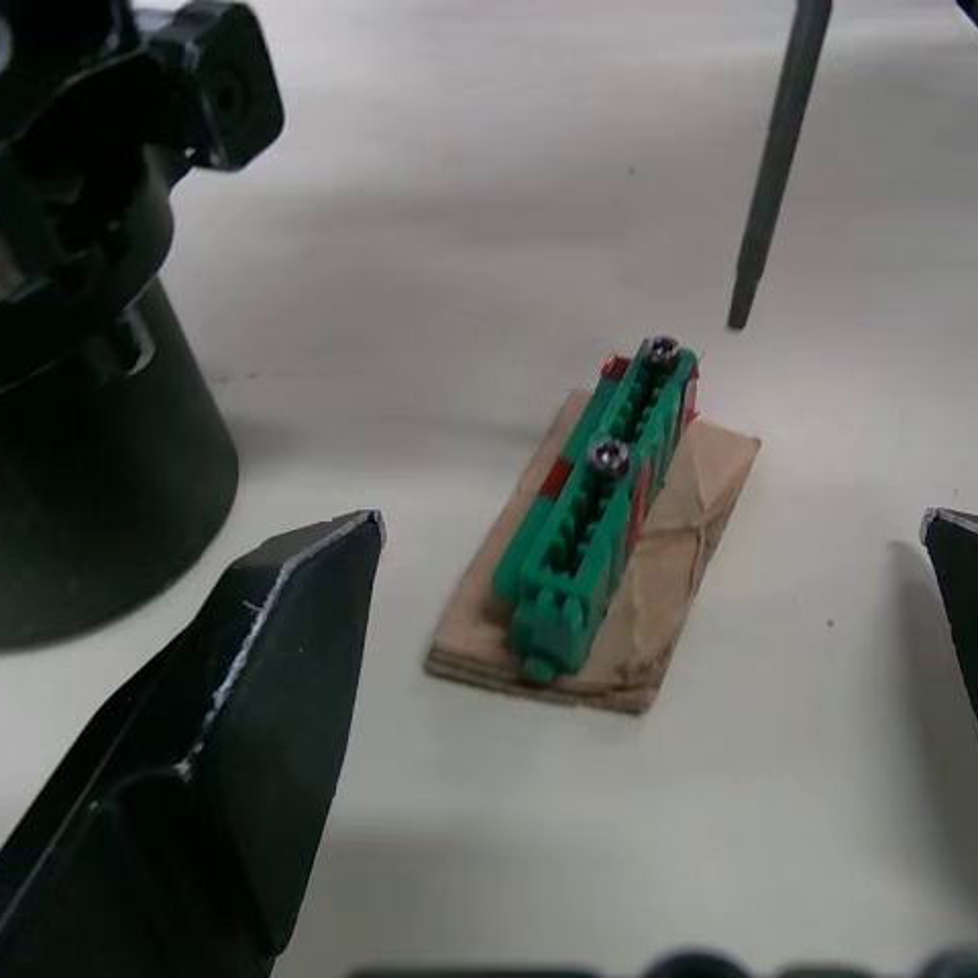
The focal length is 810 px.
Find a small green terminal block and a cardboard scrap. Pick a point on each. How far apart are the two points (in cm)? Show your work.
Small green terminal block: pixel (559, 571), depth ~ 9.2 cm
Cardboard scrap: pixel (622, 677), depth ~ 9.3 cm
Offset in the image plane ~ 1.4 cm
Depth offset = 9.3 - 9.2 = 0.1 cm
Total distance = sqrt(offset in the image plane**2 + depth offset**2) = sqrt(1.4**2 + 0.1**2) = 1.4 cm
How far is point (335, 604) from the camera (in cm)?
8.8
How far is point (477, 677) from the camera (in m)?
0.096
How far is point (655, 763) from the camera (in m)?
0.089
